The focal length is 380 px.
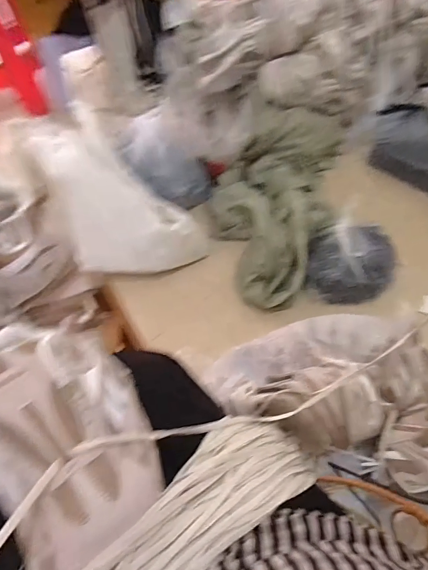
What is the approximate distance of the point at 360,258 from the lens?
103.6 cm

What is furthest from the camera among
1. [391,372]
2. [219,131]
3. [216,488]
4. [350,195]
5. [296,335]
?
[350,195]

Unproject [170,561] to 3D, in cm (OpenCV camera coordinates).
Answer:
(-4.0, 25.4, 30.9)

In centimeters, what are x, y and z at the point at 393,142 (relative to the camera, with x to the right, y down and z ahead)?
(68.7, -51.6, 148.0)

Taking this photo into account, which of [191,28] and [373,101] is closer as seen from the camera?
[373,101]

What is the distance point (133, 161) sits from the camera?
4.244 feet

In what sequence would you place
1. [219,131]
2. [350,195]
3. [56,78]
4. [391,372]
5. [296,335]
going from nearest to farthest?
[391,372] < [296,335] < [219,131] < [350,195] < [56,78]

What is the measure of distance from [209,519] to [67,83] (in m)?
1.92

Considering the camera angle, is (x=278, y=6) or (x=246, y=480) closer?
(x=246, y=480)

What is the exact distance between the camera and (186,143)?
1301 mm

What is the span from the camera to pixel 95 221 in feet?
3.87

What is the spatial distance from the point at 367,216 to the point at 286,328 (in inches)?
30.57

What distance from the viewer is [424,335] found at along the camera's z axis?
1.14 meters

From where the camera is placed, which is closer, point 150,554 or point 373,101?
point 150,554

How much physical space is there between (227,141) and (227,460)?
113.4cm

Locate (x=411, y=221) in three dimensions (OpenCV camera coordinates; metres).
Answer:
(0.693, -0.208, 1.309)

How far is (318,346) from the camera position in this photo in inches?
30.41

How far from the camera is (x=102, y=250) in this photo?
3.834 ft

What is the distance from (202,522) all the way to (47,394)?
191 mm

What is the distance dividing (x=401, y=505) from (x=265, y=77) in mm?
1328

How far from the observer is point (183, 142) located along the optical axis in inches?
51.11

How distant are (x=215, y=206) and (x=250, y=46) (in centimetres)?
50.4

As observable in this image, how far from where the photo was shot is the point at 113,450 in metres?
0.35
